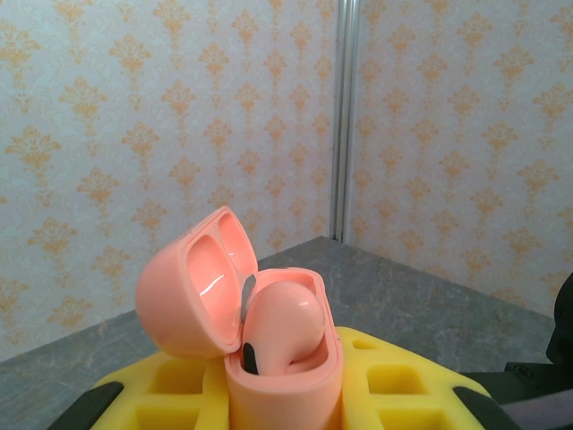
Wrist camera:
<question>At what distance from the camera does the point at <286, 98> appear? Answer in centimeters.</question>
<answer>73.6 cm.</answer>
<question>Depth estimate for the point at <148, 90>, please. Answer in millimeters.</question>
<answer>It's 540 mm away.</answer>
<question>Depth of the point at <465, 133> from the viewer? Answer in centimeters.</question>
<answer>67.6 cm, roughly.</answer>
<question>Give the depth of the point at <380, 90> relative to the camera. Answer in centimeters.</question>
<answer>The point at <380, 90> sits about 78.2 cm away.</answer>
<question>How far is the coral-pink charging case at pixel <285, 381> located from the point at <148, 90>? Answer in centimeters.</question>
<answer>Around 56.7 cm.</answer>
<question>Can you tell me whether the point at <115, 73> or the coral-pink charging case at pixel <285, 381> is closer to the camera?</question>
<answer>The coral-pink charging case at pixel <285, 381>, it seems.</answer>
